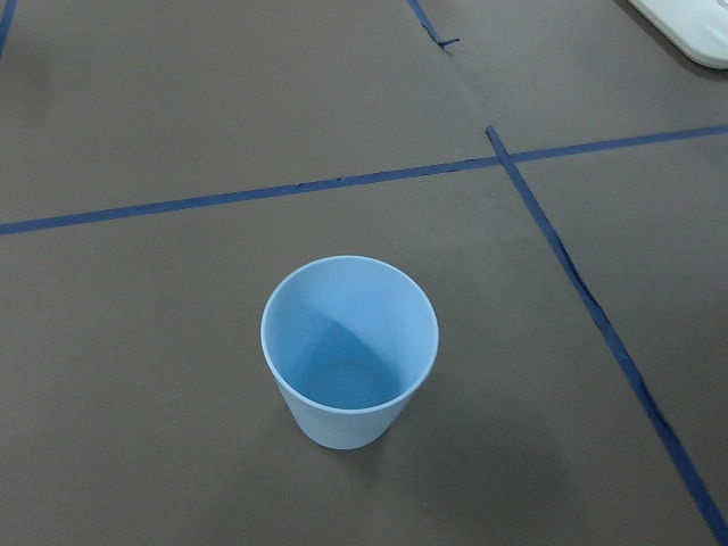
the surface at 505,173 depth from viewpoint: 41.4 cm
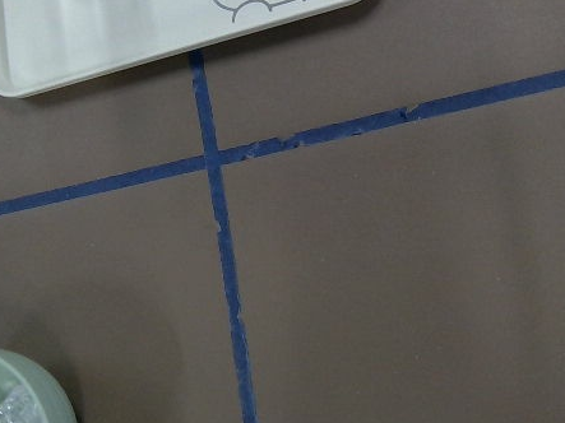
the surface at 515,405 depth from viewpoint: 33.0 cm
